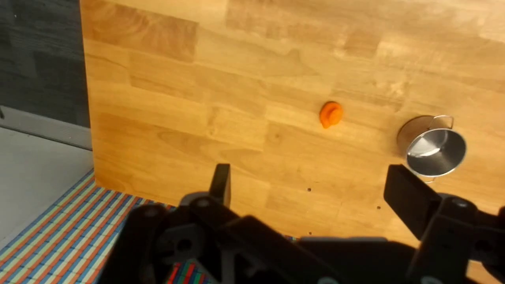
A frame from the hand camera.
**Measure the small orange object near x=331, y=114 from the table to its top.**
It's 22 mm tall.

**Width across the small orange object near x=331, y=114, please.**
Best guess: 46 mm.

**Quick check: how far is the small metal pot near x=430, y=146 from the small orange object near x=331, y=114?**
About 205 mm apart.

